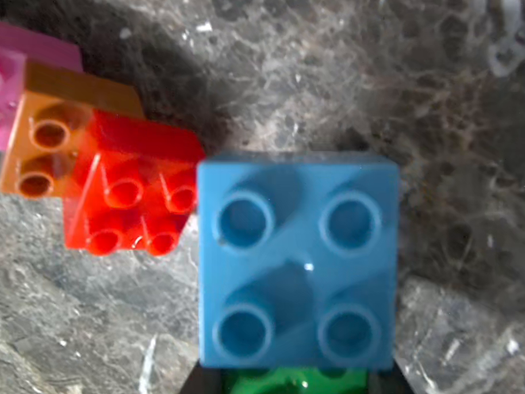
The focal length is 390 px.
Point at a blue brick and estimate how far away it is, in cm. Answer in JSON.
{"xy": [296, 217], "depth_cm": 6.7}
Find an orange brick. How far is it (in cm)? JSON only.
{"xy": [62, 95], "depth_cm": 10.5}
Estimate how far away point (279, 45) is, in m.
0.113
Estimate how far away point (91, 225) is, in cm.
10.7
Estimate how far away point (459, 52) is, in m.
0.099
